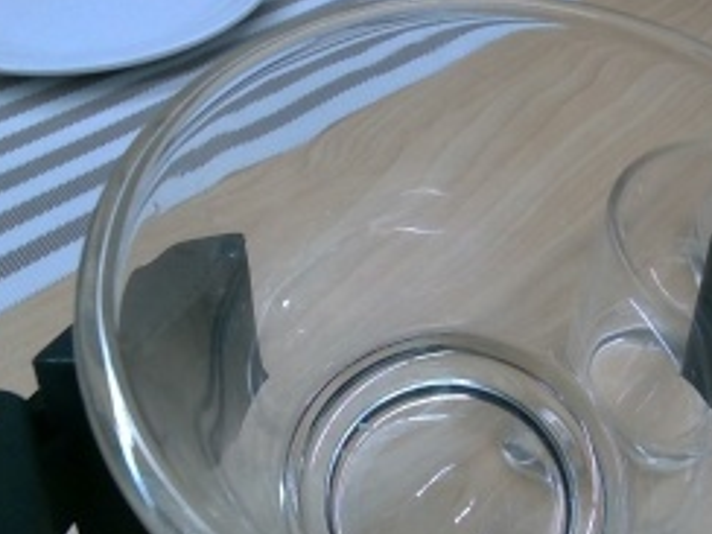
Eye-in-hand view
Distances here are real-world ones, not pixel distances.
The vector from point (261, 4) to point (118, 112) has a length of 11.8 centimetres.
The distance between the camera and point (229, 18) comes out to 35.0 centimetres.
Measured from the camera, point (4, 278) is 26.3 centimetres away.
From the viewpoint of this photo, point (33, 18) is 37.2 centimetres away.
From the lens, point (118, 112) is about 32.6 centimetres away.
